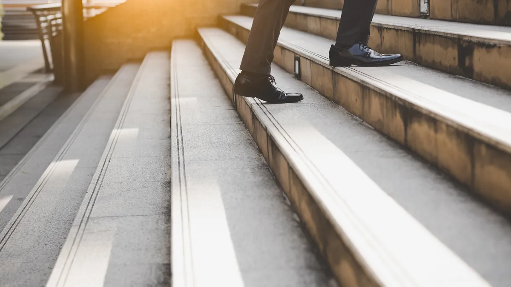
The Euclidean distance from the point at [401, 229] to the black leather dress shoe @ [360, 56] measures 3.5 ft.
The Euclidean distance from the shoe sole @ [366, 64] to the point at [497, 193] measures 3.3 ft.
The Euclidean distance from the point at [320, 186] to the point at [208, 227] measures 1.2 ft.
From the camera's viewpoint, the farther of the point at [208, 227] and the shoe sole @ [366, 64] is the shoe sole @ [366, 64].
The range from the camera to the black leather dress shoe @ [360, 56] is 8.9 ft.
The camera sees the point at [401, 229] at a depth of 6.0 ft.
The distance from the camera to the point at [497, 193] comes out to 6.1 ft.
